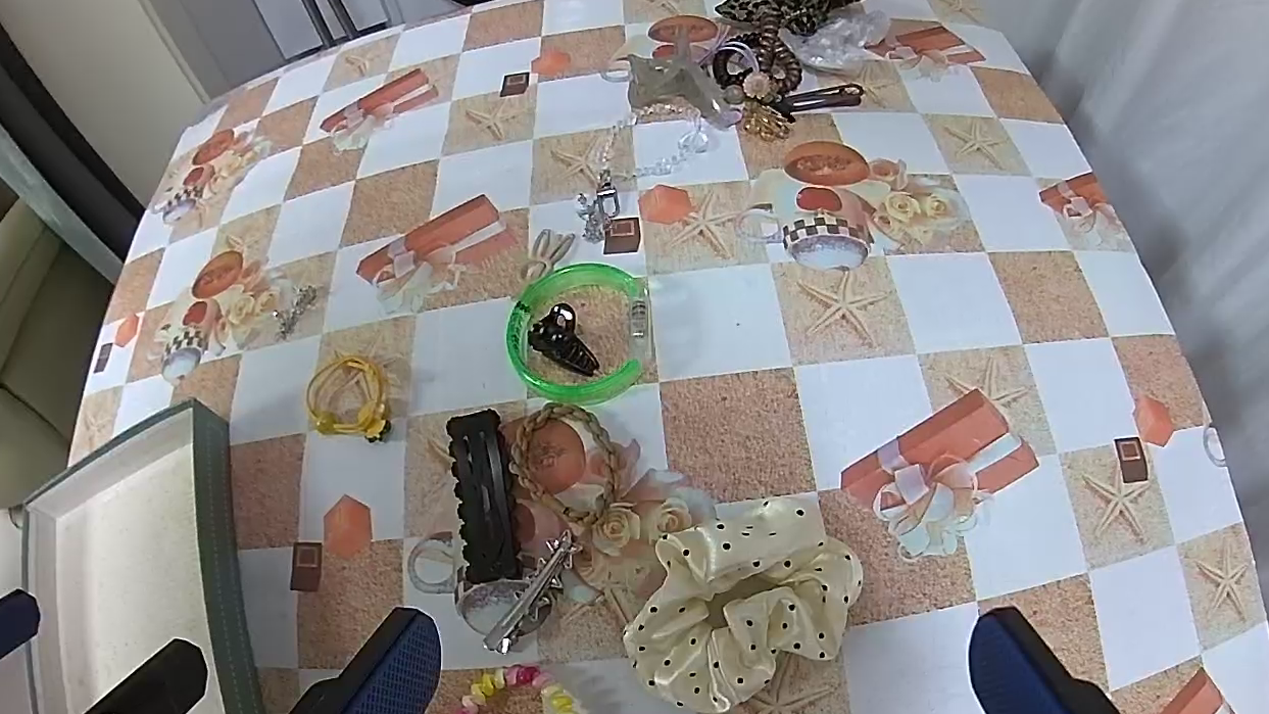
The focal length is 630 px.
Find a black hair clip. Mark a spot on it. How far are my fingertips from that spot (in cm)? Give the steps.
Where the fingertips would meet: at (707, 609), depth ~ 12.9 cm
Black hair clip: at (551, 335), depth ~ 29.8 cm
Ahead = object depth - fingertip depth = 29.8 - 12.9 = 16.9 cm
Right of the fingertips ~ -7.5 cm
Down from the fingertips ~ -8.6 cm
Total distance = sqrt(ahead**2 + right**2 + down**2) = sqrt(16.9**2 + (-7.5)**2 + (-8.6)**2) = 20.4 cm
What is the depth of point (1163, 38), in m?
0.37
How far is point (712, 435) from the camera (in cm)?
29.6
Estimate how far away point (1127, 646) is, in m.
0.25
